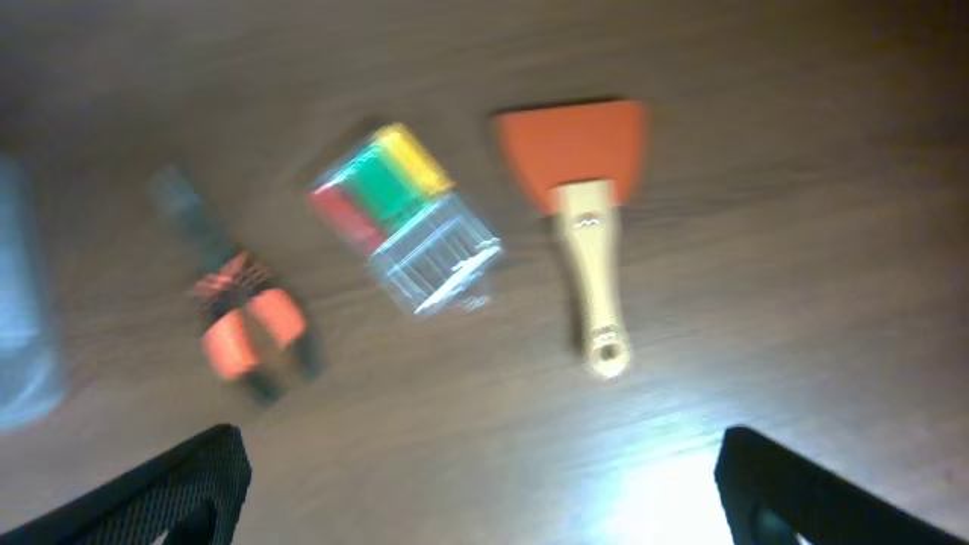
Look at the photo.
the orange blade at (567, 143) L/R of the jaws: right
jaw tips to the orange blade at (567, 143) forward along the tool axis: 26.5 cm
